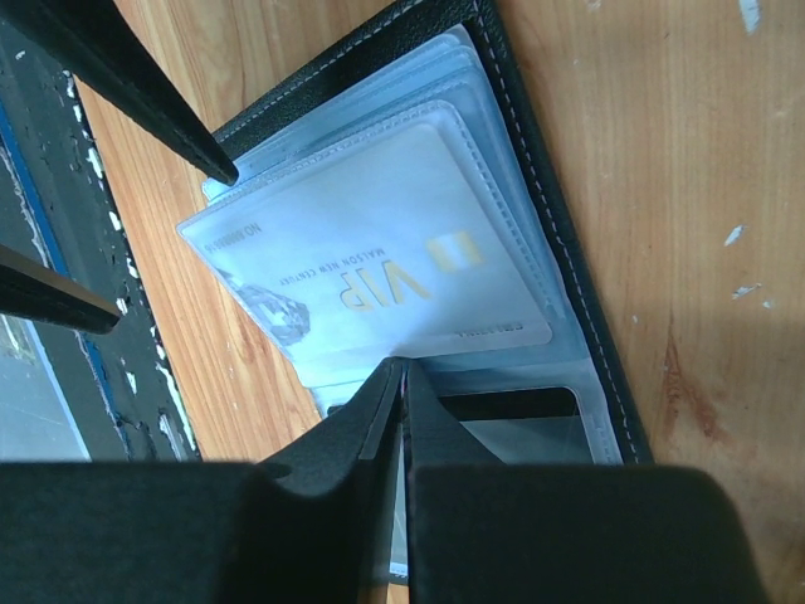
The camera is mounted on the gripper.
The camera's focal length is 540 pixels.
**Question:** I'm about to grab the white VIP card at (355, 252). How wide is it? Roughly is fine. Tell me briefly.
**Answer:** The white VIP card at (355, 252) is approximately 2 inches in width.

